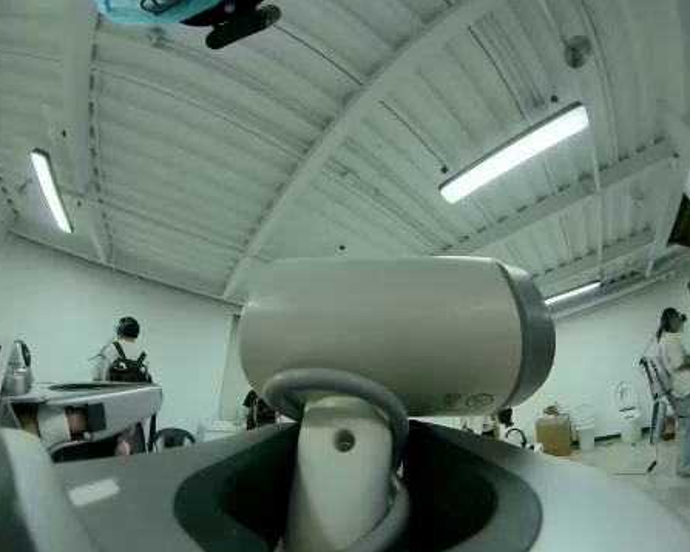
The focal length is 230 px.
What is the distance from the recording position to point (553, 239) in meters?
2.405

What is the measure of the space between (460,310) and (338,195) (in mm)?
2229

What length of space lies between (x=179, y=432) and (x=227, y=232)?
2772 mm

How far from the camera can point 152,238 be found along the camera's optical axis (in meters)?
2.592

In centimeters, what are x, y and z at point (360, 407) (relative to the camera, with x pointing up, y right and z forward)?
(-4.8, 0.5, 7.6)

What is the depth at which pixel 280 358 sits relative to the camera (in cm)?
7.9

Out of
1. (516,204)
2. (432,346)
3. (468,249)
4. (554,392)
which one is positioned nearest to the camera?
(432,346)

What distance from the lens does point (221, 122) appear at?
5.014 ft

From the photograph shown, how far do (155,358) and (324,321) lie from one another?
13.363 ft

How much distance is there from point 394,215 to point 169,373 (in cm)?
373.3

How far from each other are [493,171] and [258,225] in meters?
2.262

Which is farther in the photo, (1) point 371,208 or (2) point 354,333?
(1) point 371,208

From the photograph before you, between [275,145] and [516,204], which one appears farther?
[516,204]

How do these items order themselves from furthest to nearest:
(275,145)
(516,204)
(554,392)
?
(554,392) > (516,204) > (275,145)

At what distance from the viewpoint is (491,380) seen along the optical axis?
7.1 cm

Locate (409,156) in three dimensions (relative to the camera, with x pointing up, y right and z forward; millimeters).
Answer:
(981, 509, 1788)

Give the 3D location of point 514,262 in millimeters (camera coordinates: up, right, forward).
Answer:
(256, 2435, 2918)

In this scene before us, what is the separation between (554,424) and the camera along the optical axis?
2.545 meters

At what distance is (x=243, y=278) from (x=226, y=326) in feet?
3.108

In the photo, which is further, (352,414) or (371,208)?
(371,208)

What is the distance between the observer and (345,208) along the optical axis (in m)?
2.305

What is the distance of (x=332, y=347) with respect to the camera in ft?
0.250

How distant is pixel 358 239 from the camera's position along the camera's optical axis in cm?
270.4
